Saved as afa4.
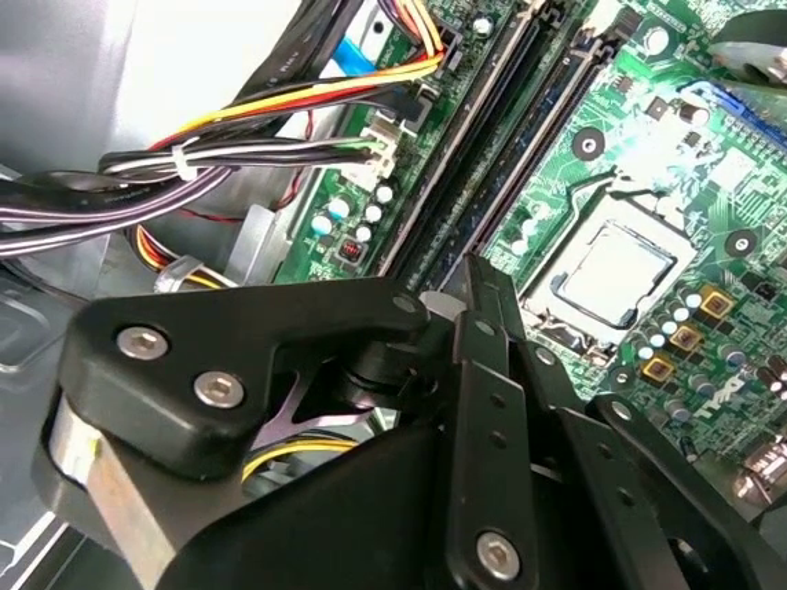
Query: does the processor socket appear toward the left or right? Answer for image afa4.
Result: right
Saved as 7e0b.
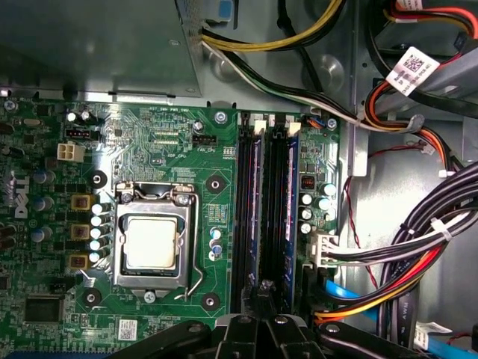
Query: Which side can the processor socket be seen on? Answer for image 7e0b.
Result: left
